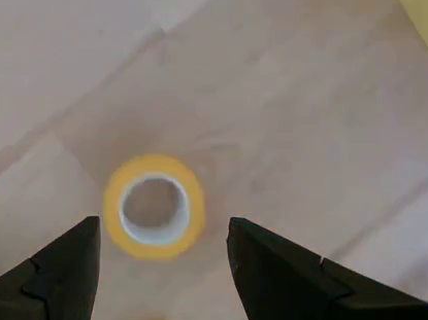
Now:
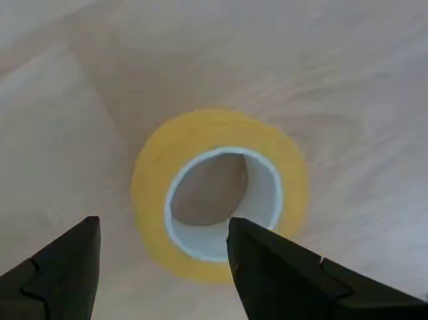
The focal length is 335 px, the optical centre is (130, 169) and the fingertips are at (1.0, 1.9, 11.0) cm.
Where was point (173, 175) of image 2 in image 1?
[120, 192]
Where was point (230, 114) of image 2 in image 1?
[155, 155]
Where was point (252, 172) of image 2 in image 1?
[174, 190]
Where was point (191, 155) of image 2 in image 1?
[129, 179]
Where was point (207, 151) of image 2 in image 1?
[139, 176]
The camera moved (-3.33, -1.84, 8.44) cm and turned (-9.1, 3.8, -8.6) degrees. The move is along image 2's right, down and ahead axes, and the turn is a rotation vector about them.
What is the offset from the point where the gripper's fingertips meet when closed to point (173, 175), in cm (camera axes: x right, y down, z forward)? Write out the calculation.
Same point in image 1: (120, 192)
Lens distortion: small
Without the rotation = (120, 192) rotated by (9.1, -3.8, 8.6) degrees = (98, 135)
Disparity in x = 98 - 173 = -75 px
Pixels from centre = 98 - 130 = -32 px
Depth = (focal length * move right - pixels from centre * move ahead) / disparity = (335 * (-3.33) - (-32) * 8.44) / (-75) = (-1115.55 - (-270.08)) / (-75) = -845.47 / (-75) = 11.3 cm
Right of the camera = (x - centre x) * depth / focal length = (173 - 130) * 11.3 / 335 = 1.5 cm
Down from the camera = (y - centre y) * depth / focal length = (175 - 169) * 11.3 / 335 = 0.2 cm
Offset = (right, down, depth) - fingertips = (1.5, 0.2, 11.3) - (1.0, 1.9, 11.0) = (0.5, -1.7, 0.3) cm
Would closing now pinch that exact spot? maybe
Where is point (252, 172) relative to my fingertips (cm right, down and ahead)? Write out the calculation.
Same point in image 1: (174, 190)
Lens distortion: small
Without the rotation = (174, 190) rotated by (9.1, -3.8, 8.6) degrees = (152, 142)
Disparity in x = 152 - 252 = -100 px
Pixels from centre = 152 - 130 = 22 px
Depth = (focal length * move right - pixels from centre * move ahead) / disparity = (335 * (-3.33) - 22 * 8.44) / (-100) = (-1115.55 - 185.68) / (-100) = -1301.23 / (-100) = 13.0 cm
Right of the camera = (x - centre x) * depth / focal length = (252 - 130) * 13.0 / 335 = 4.7 cm
Down from the camera = (y - centre y) * depth / focal length = (172 - 169) * 13.0 / 335 = 0.1 cm
Offset = (right, down, depth) - fingertips = (4.7, 0.1, 13.0) - (1.0, 1.9, 11.0) = (3.7, -1.8, 2.0) cm
Would closing now pinch that exact spot? no
